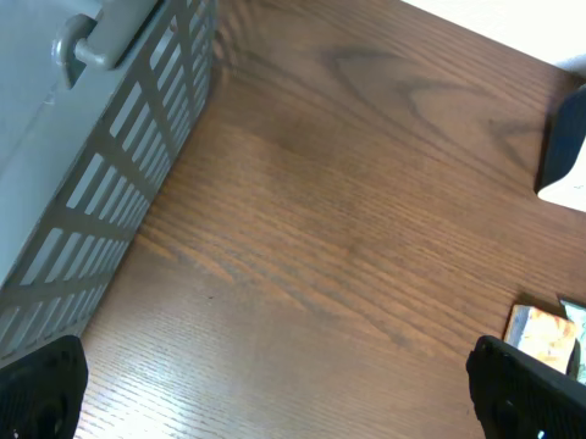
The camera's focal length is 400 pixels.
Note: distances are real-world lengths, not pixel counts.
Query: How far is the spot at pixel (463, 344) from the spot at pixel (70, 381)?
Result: 15.3 in
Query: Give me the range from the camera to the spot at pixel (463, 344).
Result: 15.6 in
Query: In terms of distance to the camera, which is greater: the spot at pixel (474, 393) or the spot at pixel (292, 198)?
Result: the spot at pixel (292, 198)
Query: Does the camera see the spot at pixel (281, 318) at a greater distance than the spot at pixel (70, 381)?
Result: yes
